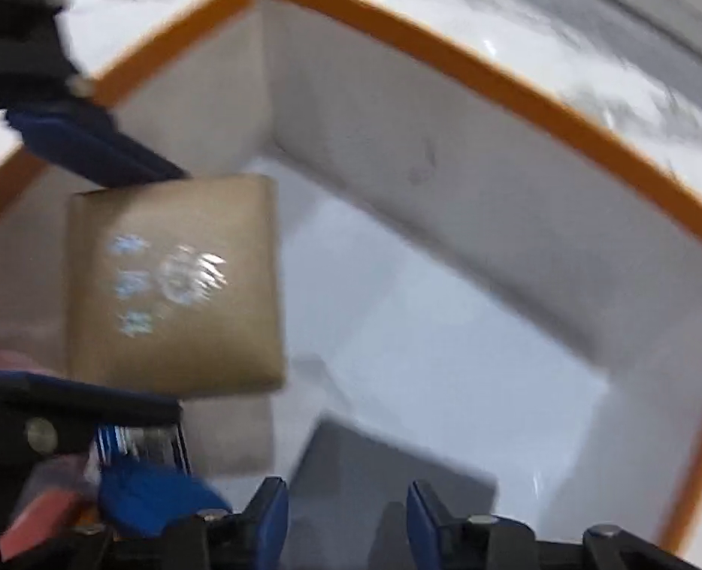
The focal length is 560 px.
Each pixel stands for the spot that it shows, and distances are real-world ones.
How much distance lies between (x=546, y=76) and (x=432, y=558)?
0.33 metres

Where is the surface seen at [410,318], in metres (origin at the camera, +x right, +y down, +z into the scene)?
(0.027, 0.015, 0.252)

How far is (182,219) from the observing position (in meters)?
0.17

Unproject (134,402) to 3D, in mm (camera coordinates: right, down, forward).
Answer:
(-62, 32, 151)

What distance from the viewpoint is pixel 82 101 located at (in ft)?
0.47

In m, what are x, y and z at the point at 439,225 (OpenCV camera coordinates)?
(0.040, -0.027, 0.254)

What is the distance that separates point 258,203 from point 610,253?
0.425ft

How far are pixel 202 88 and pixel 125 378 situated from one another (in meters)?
0.12

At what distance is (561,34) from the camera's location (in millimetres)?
369

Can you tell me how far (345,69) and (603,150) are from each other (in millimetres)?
103

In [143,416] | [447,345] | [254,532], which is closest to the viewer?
[254,532]

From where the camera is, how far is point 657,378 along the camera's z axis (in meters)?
0.18

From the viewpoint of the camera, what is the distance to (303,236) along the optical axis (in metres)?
0.27

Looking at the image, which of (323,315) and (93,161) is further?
(323,315)

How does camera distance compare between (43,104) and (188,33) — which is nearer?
(43,104)

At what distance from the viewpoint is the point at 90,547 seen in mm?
75

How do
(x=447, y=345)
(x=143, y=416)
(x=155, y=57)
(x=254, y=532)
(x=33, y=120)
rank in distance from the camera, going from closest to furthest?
(x=254, y=532) < (x=33, y=120) < (x=143, y=416) < (x=155, y=57) < (x=447, y=345)

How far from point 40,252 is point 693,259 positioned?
231 millimetres

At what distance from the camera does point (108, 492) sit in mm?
151

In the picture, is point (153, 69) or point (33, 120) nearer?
point (33, 120)

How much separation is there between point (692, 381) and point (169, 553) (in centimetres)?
15.4

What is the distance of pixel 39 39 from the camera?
12.9 cm

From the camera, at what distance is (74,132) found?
0.468 ft
